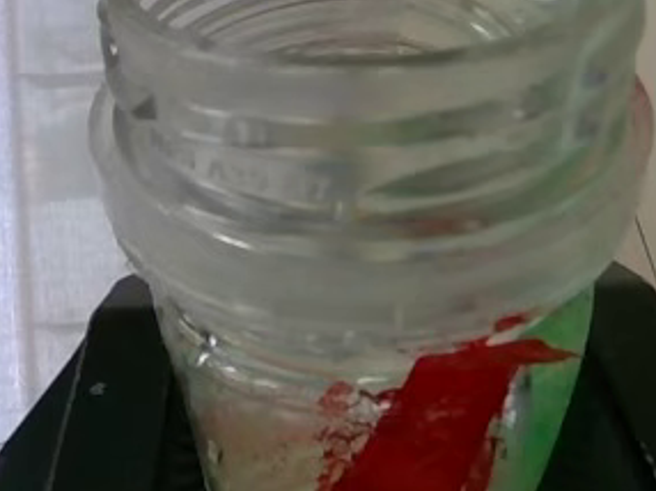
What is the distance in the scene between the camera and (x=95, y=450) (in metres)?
0.06

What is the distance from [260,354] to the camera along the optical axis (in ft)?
0.20

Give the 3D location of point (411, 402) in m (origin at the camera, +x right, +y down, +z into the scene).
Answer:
(0.005, 0.010, 0.062)

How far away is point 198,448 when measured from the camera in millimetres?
71

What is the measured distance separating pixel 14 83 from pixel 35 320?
0.726 ft

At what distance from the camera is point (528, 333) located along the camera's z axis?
2.47 inches

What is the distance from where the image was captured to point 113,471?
0.06 metres

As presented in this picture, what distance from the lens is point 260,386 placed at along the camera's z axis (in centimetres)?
6.3

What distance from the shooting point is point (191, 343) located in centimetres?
6.5

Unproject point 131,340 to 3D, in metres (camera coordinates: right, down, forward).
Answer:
(-0.015, 0.007, 0.070)

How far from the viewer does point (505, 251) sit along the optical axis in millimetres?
60

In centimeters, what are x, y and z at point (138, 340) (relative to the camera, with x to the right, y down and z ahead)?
(-1.5, 0.7, 7.0)

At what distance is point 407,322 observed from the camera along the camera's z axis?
59 mm

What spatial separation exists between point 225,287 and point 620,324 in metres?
0.03

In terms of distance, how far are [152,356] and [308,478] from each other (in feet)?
0.05
